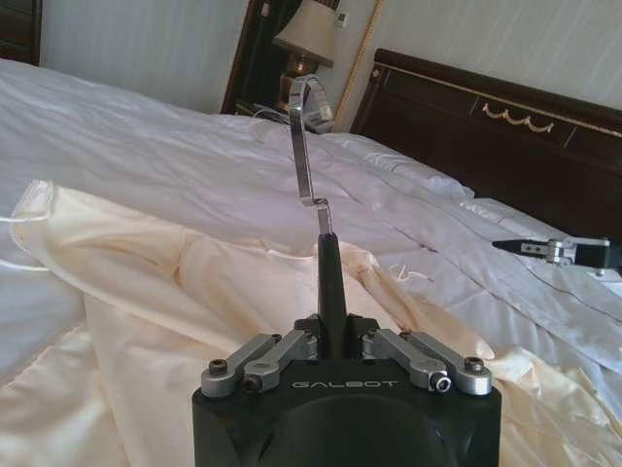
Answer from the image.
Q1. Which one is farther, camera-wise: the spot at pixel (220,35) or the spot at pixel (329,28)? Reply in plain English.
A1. From the camera's viewpoint, the farther of the spot at pixel (220,35) and the spot at pixel (329,28) is the spot at pixel (220,35).

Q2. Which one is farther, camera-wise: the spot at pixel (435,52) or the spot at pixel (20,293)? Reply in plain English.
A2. From the camera's viewpoint, the farther of the spot at pixel (435,52) and the spot at pixel (20,293) is the spot at pixel (435,52).

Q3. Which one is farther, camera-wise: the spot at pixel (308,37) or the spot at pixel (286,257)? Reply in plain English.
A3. From the camera's viewpoint, the farther of the spot at pixel (308,37) and the spot at pixel (286,257) is the spot at pixel (308,37).

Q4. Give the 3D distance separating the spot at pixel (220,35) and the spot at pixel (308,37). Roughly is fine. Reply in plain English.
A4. The direct distance between the spot at pixel (220,35) and the spot at pixel (308,37) works out to 1.4 metres.

